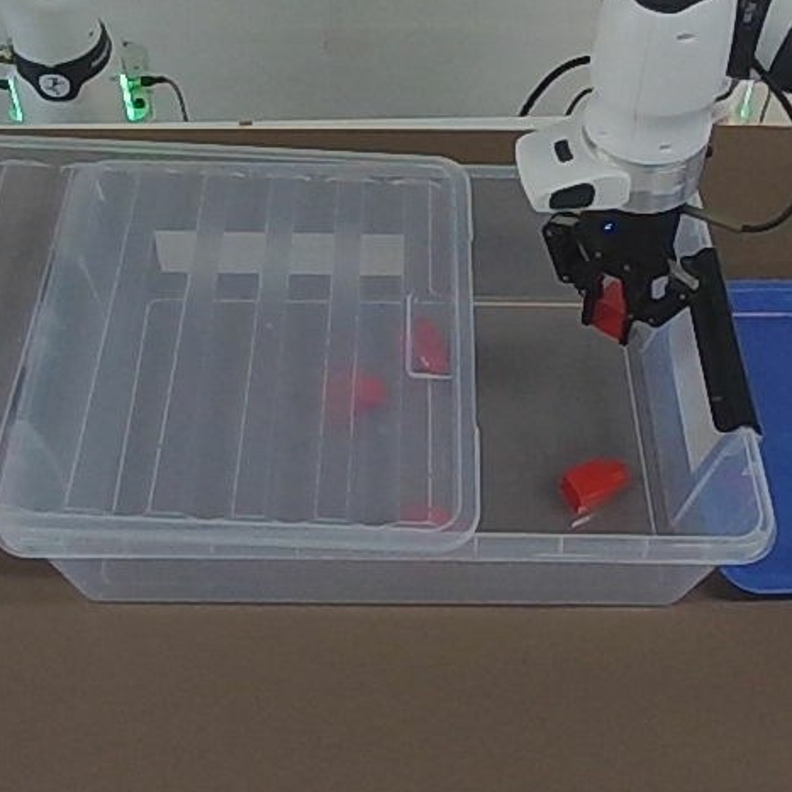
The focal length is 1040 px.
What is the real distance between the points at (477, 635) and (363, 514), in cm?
20.3
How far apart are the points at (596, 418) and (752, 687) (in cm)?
27.8
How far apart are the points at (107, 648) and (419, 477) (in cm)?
31.9
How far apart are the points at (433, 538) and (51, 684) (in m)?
0.358
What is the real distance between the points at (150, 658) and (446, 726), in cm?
25.4
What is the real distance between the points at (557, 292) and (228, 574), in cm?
45.3
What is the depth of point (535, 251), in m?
1.140
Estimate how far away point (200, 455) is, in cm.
78.6
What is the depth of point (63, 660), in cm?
87.5
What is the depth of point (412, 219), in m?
0.932
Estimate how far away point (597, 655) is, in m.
0.884
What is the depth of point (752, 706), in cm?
86.1
